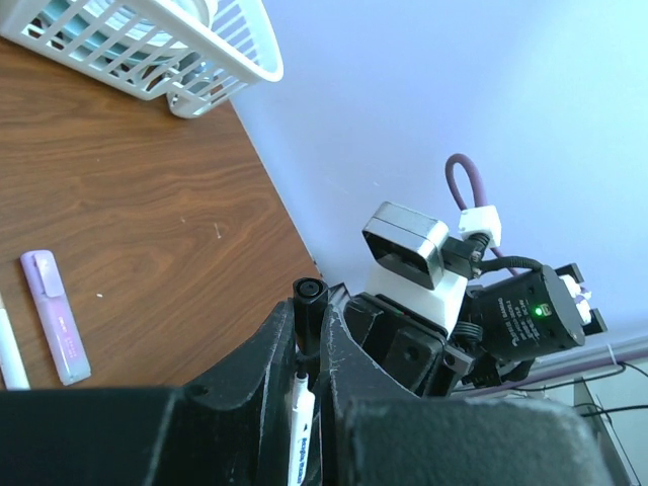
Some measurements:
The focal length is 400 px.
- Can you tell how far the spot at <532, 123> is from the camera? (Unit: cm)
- about 64.8 cm
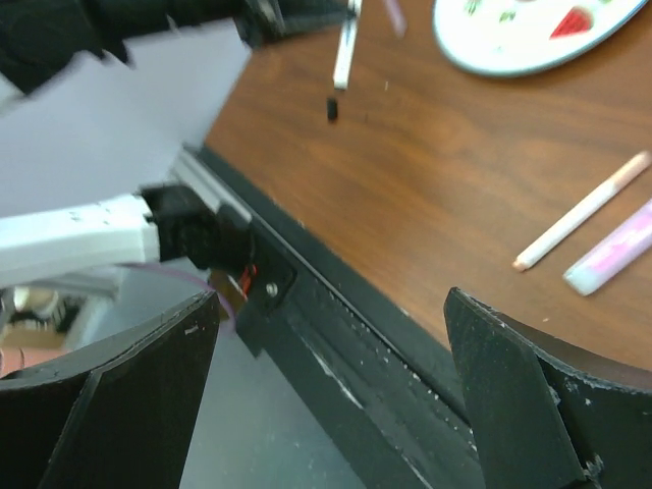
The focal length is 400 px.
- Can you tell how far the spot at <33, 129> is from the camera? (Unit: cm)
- about 57.2 cm
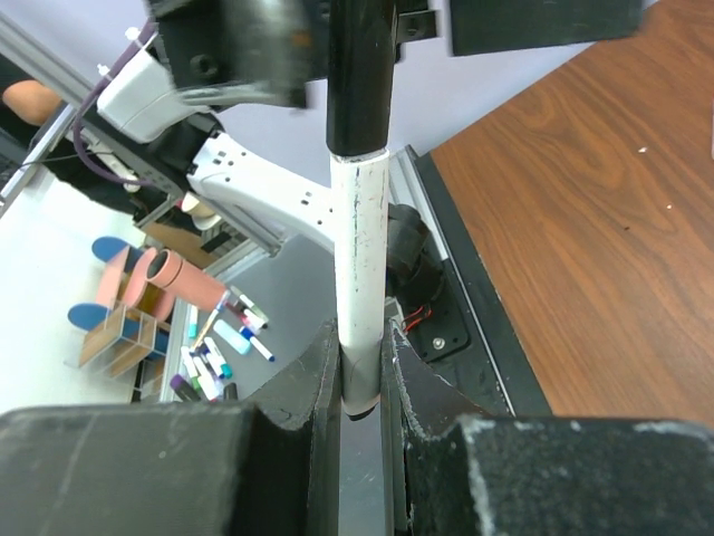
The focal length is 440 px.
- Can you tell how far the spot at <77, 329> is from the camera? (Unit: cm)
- about 224.4 cm
